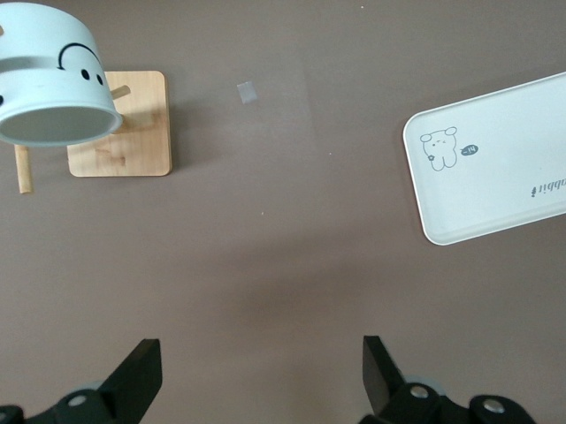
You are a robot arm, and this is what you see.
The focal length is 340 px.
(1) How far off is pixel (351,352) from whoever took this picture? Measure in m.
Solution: 0.596 metres.
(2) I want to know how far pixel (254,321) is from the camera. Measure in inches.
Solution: 23.1 inches.
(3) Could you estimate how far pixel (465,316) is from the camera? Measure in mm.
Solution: 586 millimetres.
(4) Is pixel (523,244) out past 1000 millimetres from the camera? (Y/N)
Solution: N.
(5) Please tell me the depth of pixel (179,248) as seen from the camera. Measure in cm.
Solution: 56.9 centimetres.
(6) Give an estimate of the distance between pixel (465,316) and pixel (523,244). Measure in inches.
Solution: 6.1 inches.
